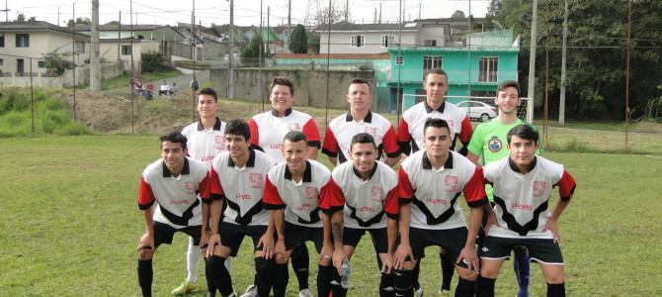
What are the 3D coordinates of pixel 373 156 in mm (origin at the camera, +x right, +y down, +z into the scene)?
(339, 66, 4602)

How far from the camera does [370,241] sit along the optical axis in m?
7.80

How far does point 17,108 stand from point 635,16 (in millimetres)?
36832

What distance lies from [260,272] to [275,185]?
735 millimetres

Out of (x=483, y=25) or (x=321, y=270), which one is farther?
(x=483, y=25)

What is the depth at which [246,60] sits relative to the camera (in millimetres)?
39656

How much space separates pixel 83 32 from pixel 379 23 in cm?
2588

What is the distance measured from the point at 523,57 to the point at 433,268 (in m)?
35.6

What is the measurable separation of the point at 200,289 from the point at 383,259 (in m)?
1.95

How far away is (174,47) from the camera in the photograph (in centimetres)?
4975

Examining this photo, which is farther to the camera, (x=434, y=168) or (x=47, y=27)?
(x=47, y=27)

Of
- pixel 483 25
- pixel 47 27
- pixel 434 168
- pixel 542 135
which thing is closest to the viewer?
pixel 434 168

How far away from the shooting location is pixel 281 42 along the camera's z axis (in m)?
46.8

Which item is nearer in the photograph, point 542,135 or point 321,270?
point 321,270

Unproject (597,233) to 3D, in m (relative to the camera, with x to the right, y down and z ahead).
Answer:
(3.74, 1.19, 8.20)

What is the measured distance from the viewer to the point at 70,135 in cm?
2380

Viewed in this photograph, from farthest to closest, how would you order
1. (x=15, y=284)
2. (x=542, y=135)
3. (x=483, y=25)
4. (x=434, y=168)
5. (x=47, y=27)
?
(x=483, y=25) → (x=47, y=27) → (x=542, y=135) → (x=15, y=284) → (x=434, y=168)

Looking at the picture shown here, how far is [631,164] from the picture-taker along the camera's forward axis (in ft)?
55.9

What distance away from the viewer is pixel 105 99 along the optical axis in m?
28.3

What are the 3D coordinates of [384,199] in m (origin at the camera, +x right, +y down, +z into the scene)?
(0.43, 0.41, 4.70)

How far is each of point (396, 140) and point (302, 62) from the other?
1457 inches

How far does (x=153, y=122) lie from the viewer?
2675 cm

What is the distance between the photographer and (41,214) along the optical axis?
29.3ft
